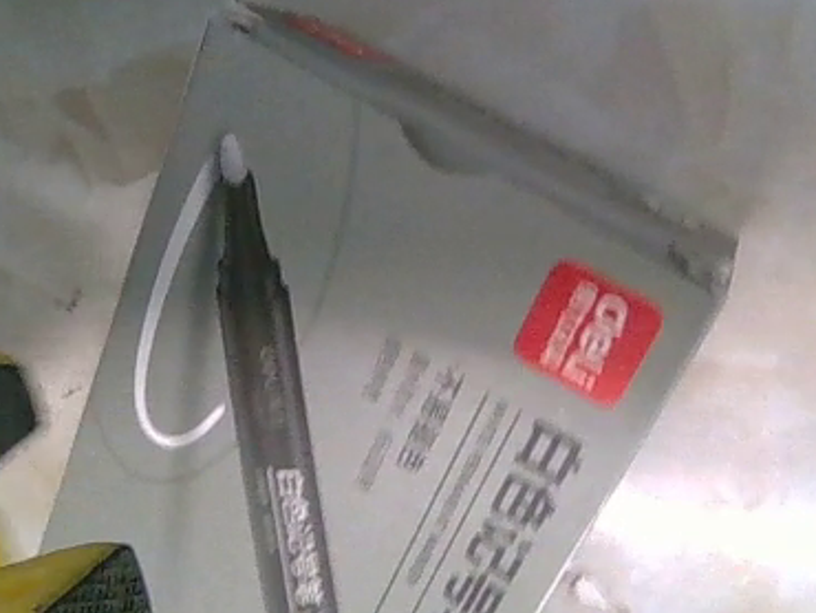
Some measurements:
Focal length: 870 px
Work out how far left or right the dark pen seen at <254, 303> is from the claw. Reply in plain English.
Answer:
I'd say 3.6 centimetres to the left.
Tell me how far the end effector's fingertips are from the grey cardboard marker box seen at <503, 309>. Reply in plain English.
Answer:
About 3.7 centimetres.
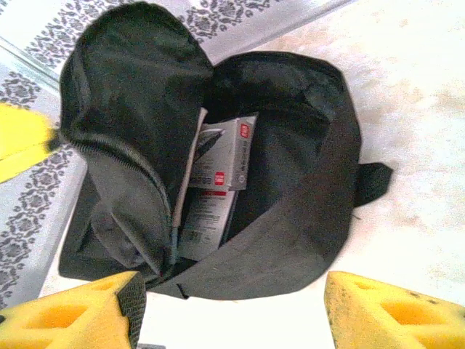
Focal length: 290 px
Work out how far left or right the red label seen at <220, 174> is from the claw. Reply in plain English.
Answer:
I'd say 1.5 centimetres to the left.
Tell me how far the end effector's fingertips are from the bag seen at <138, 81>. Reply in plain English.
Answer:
About 22.1 centimetres.
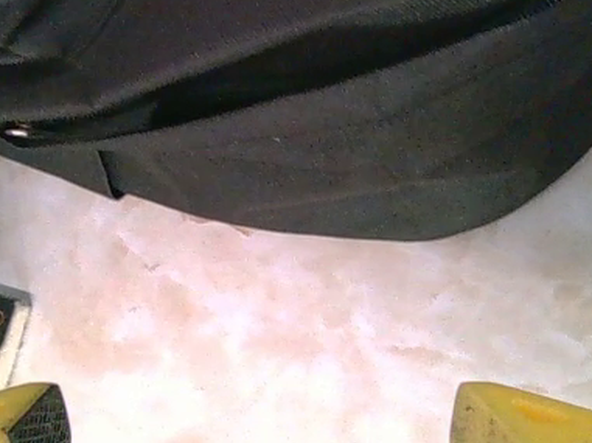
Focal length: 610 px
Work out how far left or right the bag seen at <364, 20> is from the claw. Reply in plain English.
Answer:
I'd say 2.9 centimetres to the right.
